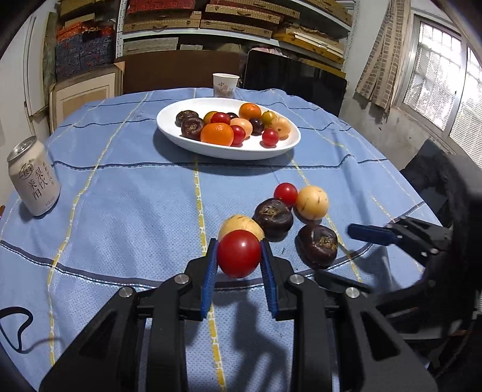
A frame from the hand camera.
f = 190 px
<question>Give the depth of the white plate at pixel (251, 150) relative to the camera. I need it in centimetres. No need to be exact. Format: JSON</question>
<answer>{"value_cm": 22}</answer>
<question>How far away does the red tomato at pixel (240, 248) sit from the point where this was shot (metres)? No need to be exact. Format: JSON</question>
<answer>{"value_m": 0.10}</answer>
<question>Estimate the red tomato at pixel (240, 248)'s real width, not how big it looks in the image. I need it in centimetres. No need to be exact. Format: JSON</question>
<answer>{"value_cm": 3}</answer>
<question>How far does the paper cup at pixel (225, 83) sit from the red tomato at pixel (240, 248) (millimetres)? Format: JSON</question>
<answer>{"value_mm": 455}</answer>
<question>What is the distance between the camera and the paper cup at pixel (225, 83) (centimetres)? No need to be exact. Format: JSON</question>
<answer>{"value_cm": 42}</answer>
